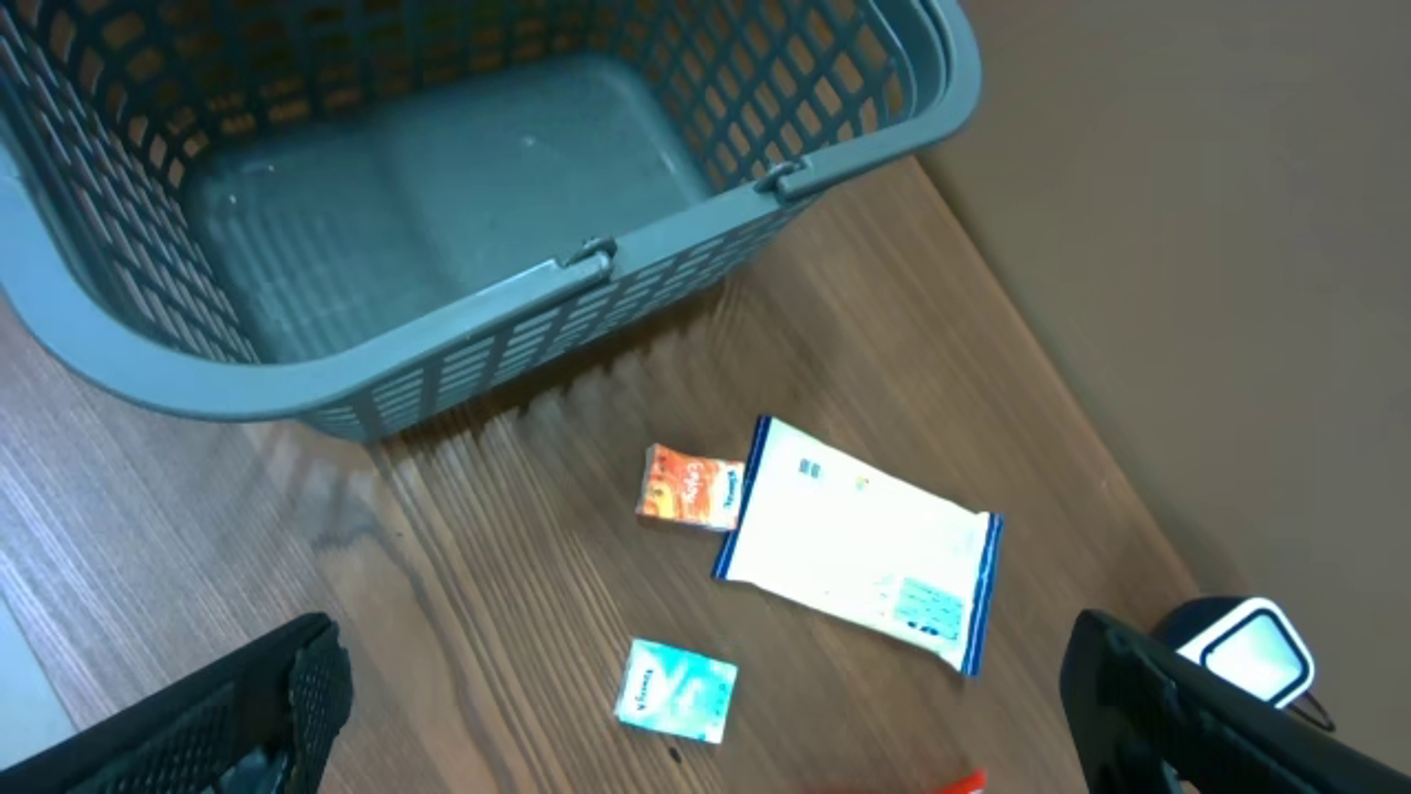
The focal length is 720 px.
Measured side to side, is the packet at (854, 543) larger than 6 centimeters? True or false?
True.

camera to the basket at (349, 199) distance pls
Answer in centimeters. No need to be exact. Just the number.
51

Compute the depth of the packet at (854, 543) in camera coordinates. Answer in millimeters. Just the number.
566

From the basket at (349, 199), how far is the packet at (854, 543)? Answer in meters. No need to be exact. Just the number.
0.46

